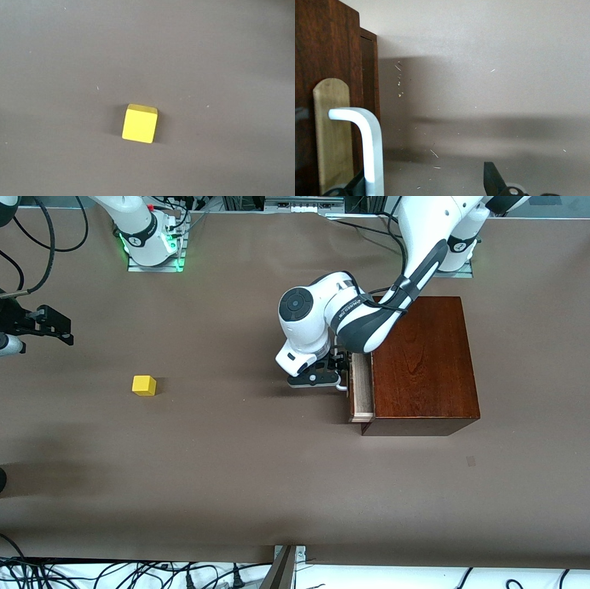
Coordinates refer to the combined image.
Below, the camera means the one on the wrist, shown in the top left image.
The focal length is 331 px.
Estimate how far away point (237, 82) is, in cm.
56.3
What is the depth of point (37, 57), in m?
0.567
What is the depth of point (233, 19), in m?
0.548
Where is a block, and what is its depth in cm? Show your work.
Location: (140, 123)
Edges: (137, 142), (143, 104)
Apparent size = √((143 − 137)² + (142 − 104)²) = 38 px
Physical size ≈ 6.3 cm
Distance = focal length × physical size ÷ apparent size = 331 × 6.3 ÷ 38 = 54.9 cm
